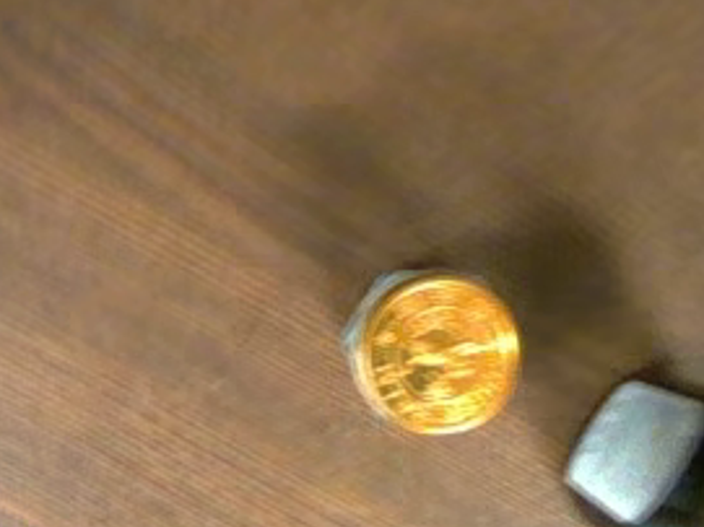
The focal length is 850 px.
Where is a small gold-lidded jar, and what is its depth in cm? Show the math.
Pixel: (435, 328)
Edge pixels: (346, 351), (518, 351)
Apparent size = 518 - 346 = 172 px
True size ≈ 4.3 cm
Depth = focal length · true size / apparent size = 850 · 4.3 / 172 = 21.2 cm
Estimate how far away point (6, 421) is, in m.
0.245
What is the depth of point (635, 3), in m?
0.276
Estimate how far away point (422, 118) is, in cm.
26.5
